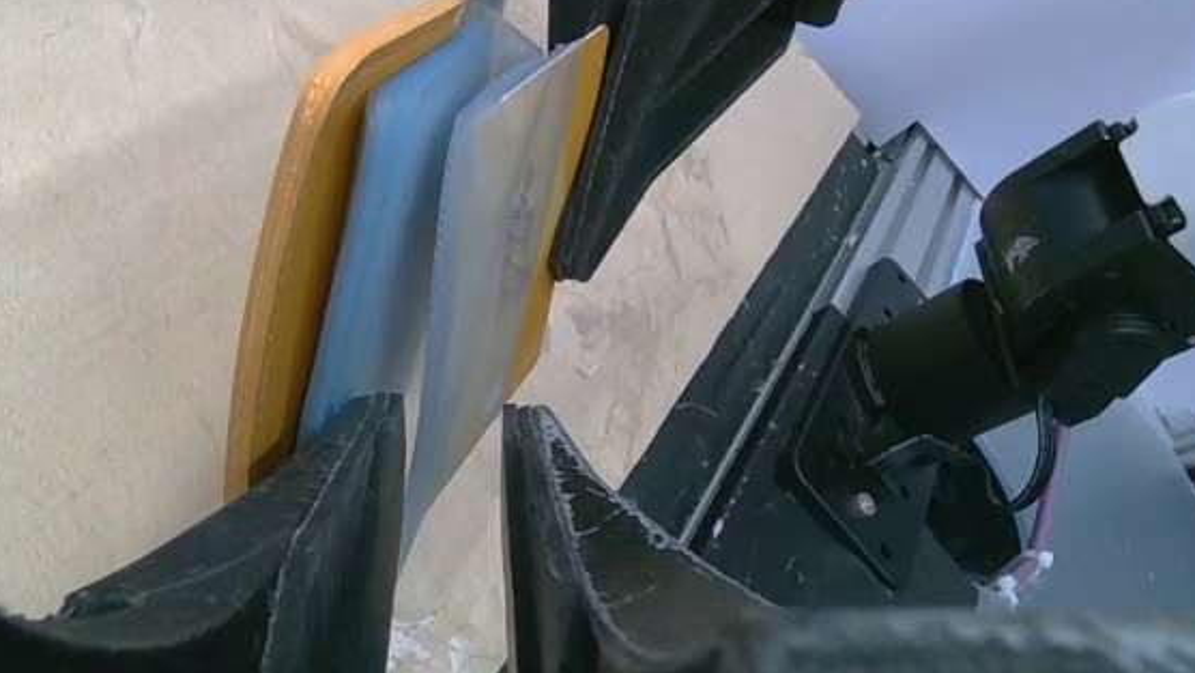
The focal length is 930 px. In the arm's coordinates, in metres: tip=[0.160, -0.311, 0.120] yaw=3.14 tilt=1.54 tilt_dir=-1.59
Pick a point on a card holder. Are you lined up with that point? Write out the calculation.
Card holder: pixel (284, 263)
Going straight down, the gripper lands at: (424, 443)
Offset right in the image ≈ -0.038 m
Offset up in the image ≈ -0.002 m
Image right, in the arm's axes = (cos(yaw), sin(yaw)) = (cos(3.14), sin(3.14)) = (-1.000, 0.002)
Image up, in the arm's axes = (-sin(yaw), cos(yaw)) = (-0.002, -1.000)
Move = offset right · image right + offset up · image up = -0.038 · (-1.000, 0.002) + (-0.002) · (-0.002, -1.000) = (0.038, 0.002) m
New position = tip + move = (0.160, -0.311) + (0.038, 0.002) = (0.198, -0.309) m
Length of the move = √(0.038² + 0.002²) = 0.038 m
Lined up (within 0.02 m)? 0.038 ≥ 0.02, so no
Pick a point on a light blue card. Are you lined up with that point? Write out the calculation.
Light blue card: pixel (390, 228)
Going straight down, the gripper lands at: (424, 443)
Offset right in the image ≈ -0.026 m
Offset up in the image ≈ 0.007 m
Image right, in the arm's axes = (cos(yaw), sin(yaw)) = (cos(3.14), sin(3.14)) = (-1.000, 0.002)
Image up, in the arm's axes = (-sin(yaw), cos(yaw)) = (-0.002, -1.000)
Move = offset right · image right + offset up · image up = -0.026 · (-1.000, 0.002) + 0.007 · (-0.002, -1.000) = (0.026, -0.007) m
New position = tip + move = (0.160, -0.311) + (0.026, -0.007) = (0.186, -0.318) m
Length of the move = √(0.026² + (-0.007)²) = 0.027 m
Lined up (within 0.02 m)? 0.027 ≥ 0.02, so no
